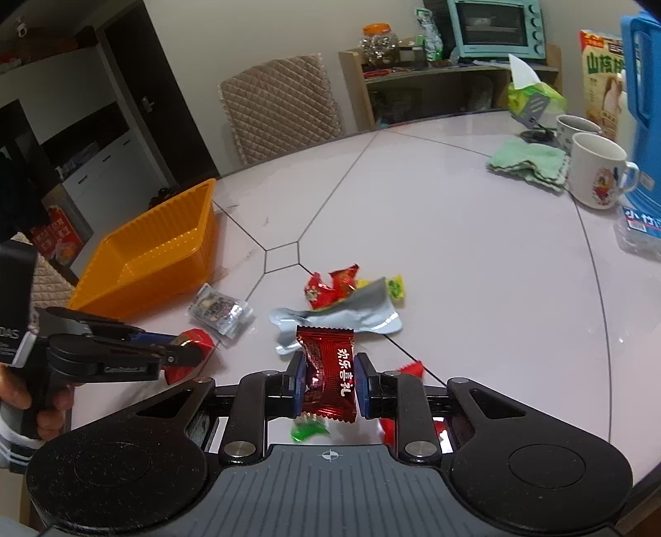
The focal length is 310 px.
The distance from the camera to the dark red foil candy near column 329, row 378 comes out to 133mm.
The nearer to the camera, of pixel column 160, row 130 and pixel column 375, row 440, is pixel column 375, row 440.
Pixel column 327, row 397 has a depth from the camera of 130mm.
